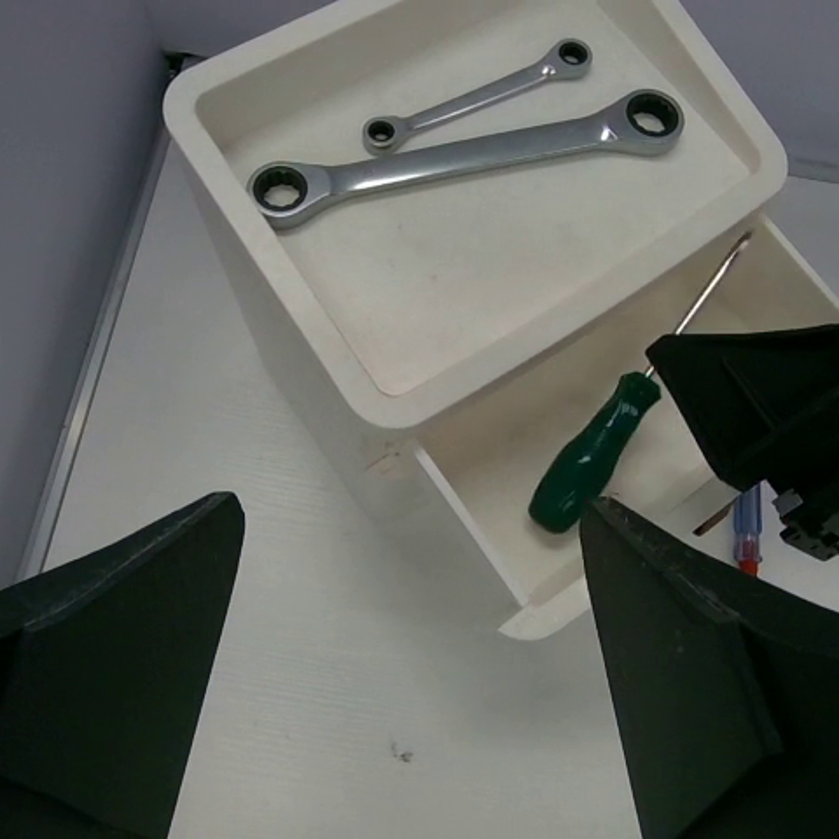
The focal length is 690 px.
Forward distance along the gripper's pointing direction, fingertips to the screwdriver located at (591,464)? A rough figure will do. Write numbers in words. Thirteen centimetres.
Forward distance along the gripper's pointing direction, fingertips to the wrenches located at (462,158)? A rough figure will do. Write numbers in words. Twenty-five centimetres.
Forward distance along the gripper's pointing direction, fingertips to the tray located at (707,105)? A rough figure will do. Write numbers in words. Twenty-nine centimetres.
